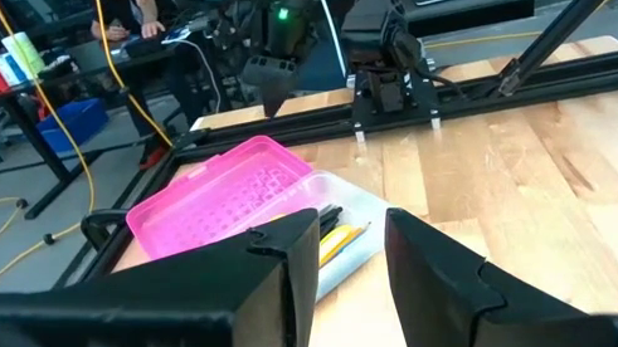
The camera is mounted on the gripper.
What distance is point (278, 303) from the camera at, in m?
about 0.062 m
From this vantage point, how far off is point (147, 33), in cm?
about 182.9 cm
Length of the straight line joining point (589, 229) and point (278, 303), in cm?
about 40.1 cm
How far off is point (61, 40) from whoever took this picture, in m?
about 3.324 m
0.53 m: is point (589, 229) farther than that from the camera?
nope
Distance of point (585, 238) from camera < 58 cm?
yep
